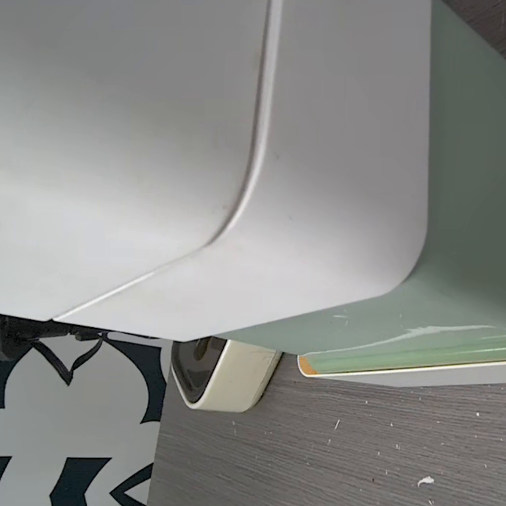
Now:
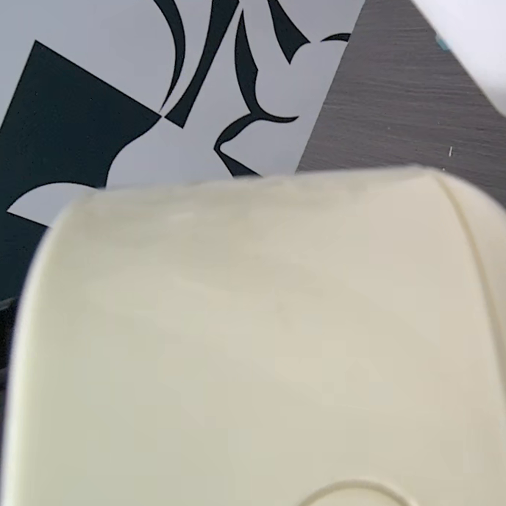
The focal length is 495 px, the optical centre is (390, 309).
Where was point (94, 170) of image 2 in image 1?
out of view
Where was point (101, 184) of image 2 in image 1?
[2, 404]
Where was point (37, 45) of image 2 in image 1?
out of view
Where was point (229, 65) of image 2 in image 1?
hidden
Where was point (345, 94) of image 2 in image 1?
hidden
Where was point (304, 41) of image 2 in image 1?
hidden
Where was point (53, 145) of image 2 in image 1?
out of view
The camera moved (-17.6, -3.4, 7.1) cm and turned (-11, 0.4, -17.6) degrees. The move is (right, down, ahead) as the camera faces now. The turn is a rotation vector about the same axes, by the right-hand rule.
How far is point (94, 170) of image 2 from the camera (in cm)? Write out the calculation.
In image 1: out of view, so can't triangulate
Depth by eye ≈ 54.5 cm
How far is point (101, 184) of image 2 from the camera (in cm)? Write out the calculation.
In image 1: (2, 404)
Lens distortion: small, but non-square pixels can throw off triangulation
Depth by eye ≈ 55.4 cm
